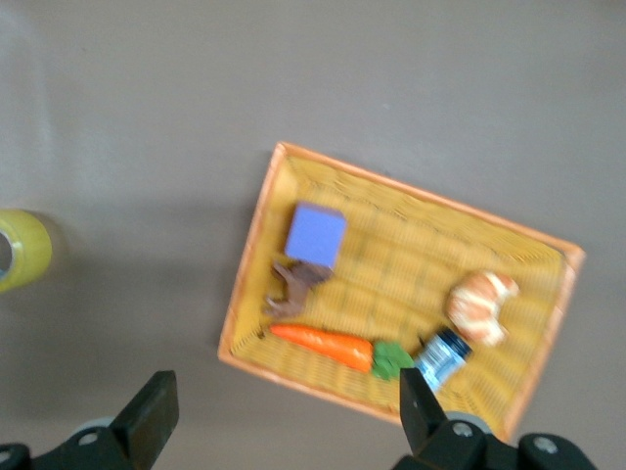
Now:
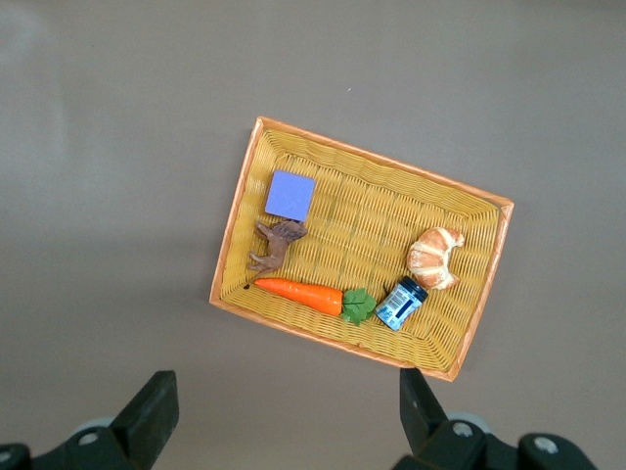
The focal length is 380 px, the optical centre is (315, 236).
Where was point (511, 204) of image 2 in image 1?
[578, 250]
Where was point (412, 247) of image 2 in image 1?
[455, 294]
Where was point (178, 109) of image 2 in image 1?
[183, 125]
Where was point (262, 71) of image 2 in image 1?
[283, 83]
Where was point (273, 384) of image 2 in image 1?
[289, 440]
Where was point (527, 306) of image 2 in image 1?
[585, 362]
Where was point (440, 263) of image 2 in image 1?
[489, 316]
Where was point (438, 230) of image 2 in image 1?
[488, 277]
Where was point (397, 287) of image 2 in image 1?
[435, 339]
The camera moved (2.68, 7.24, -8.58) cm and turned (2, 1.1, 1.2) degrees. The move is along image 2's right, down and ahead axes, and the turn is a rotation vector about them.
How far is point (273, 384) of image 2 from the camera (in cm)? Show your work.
Match in image 1: (289, 440)
Lens distortion: small
With the camera's turn undone = (289, 440) rotated by (-2, -1.1, -1.2) degrees = (286, 458)
Shift in y = 458 − 384 = 74 px
Pixels from centre = 458 − 236 = 222 px
Depth = (focal length × move down − pixels from centre × move ahead) / shift = (380 × 7.24 − 222 × (-8.58)) / 74 = (2751.2 − (-1904.76)) / 74 = 4655.96 / 74 = 62.9 cm
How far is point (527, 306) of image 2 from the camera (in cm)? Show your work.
Match in image 1: (585, 362)
Lens distortion: small
With the camera's turn undone = (585, 362) rotated by (-2, -1.1, -1.2) degrees = (580, 369)
Shift in y = 369 − 306 = 63 px
Pixels from centre = 369 − 236 = 133 px
Depth = (focal length × move down − pixels from centre × move ahead) / shift = (380 × 7.24 − 133 × (-8.58)) / 63 = (2751.2 − (-1141.14)) / 63 = 3892.34 / 63 = 61.8 cm
